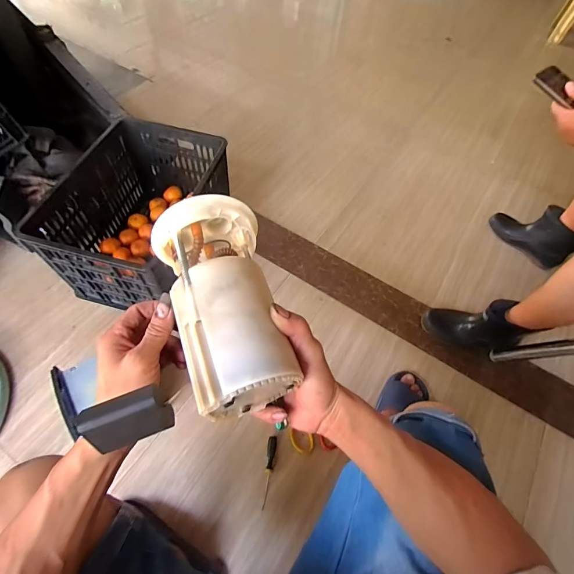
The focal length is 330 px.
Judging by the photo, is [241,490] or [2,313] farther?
[2,313]

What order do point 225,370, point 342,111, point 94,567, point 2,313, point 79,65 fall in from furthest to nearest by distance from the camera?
point 342,111 > point 79,65 > point 2,313 > point 94,567 > point 225,370

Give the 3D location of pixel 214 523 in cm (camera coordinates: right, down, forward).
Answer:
(-15.1, 49.5, 69.4)

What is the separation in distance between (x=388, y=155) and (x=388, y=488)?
1.307 m

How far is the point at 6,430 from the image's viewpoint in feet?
2.456

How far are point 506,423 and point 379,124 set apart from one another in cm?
124.5

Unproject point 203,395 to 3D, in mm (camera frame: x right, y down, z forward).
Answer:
(-70, 90, 275)

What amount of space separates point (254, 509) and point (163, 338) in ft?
1.883

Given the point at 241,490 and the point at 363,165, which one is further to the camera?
the point at 363,165

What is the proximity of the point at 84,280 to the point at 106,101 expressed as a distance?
0.792 meters

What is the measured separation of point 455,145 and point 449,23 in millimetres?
1311

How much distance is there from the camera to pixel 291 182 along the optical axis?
1264 millimetres

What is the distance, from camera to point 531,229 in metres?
1.085

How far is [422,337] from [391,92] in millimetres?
1286

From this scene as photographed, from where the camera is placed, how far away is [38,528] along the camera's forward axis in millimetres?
284

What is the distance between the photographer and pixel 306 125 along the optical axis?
4.803 ft

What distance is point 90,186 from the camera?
91.1 centimetres

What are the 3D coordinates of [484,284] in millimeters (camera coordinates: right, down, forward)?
(633, -7, 1065)

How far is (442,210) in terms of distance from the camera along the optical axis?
1215mm

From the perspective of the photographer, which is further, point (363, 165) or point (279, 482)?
point (363, 165)

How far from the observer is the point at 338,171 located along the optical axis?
4.326 ft

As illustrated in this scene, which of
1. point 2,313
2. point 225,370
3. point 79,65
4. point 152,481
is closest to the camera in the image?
point 225,370

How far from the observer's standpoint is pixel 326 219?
1.183 m
